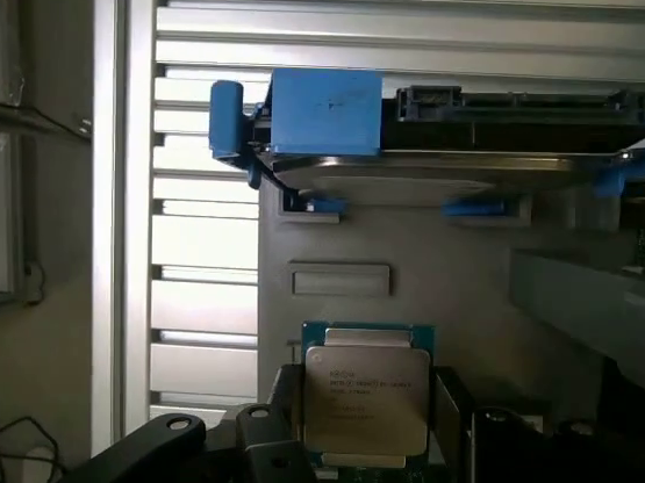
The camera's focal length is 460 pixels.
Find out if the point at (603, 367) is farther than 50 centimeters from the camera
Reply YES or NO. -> NO
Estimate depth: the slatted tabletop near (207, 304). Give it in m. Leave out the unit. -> 0.28
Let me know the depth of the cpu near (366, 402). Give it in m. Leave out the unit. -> 0.14
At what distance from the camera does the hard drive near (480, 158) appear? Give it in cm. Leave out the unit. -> 11
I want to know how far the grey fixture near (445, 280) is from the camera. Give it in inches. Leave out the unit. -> 10
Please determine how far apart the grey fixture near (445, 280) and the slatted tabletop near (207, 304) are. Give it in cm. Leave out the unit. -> 14
